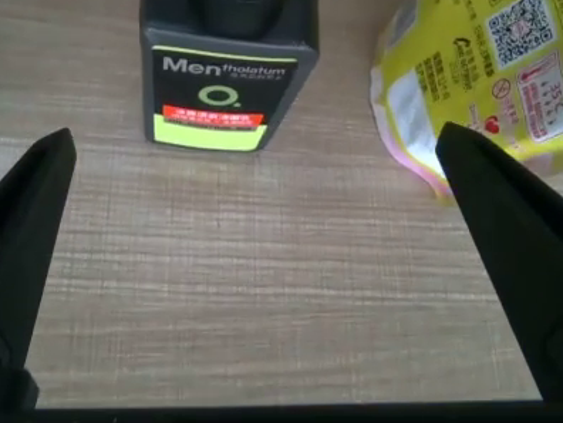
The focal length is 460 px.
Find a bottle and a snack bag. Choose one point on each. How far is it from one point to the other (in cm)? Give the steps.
Bottle: at (229, 43), depth ≈ 15.2 cm
Snack bag: at (526, 46), depth ≈ 17.6 cm
Difference across the image ≈ 11.4 cm
Depth difference = 17.6 − 15.2 = 2.4 cm
Total distance = √(difference across the image² + depth difference²) = √(11.4² + 2.4²) = 11.6 cm
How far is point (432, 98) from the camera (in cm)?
22.2
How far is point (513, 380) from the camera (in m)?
0.233
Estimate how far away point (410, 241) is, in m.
0.249
